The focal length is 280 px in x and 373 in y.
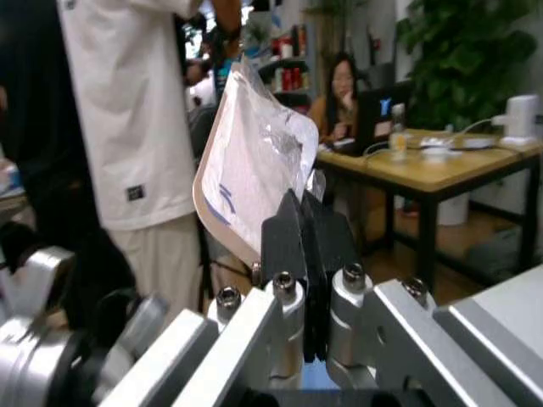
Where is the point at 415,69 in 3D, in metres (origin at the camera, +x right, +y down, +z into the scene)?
(1.254, -0.882, 2.324)

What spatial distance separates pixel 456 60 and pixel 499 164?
1227 millimetres

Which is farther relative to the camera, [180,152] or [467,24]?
[467,24]

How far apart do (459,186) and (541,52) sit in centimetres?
177.7

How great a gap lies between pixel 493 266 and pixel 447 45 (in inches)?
49.80

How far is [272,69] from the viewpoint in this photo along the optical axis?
2764 millimetres

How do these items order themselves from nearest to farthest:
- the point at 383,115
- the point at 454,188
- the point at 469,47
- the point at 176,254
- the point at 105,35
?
the point at 105,35 → the point at 176,254 → the point at 454,188 → the point at 383,115 → the point at 469,47

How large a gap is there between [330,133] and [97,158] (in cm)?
145.2

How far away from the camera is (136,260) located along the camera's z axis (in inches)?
32.29

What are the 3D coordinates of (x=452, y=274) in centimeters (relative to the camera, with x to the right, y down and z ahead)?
(124.7, 33.8, 184.4)

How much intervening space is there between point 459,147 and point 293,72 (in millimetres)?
1603

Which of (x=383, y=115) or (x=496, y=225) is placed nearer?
(x=383, y=115)

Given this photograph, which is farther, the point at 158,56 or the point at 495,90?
the point at 495,90

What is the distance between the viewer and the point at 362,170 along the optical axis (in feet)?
4.300

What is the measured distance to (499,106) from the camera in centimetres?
206.1

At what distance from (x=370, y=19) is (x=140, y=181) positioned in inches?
127.22

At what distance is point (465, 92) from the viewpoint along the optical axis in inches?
78.60

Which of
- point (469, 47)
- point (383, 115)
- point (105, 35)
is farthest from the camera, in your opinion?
point (469, 47)

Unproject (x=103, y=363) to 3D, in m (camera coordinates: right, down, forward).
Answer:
(-0.159, 0.113, 0.264)

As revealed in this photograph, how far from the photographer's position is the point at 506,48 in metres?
1.943

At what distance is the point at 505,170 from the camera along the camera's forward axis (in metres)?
1.128

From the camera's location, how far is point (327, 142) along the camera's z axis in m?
1.784

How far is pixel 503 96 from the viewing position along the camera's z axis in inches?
81.53
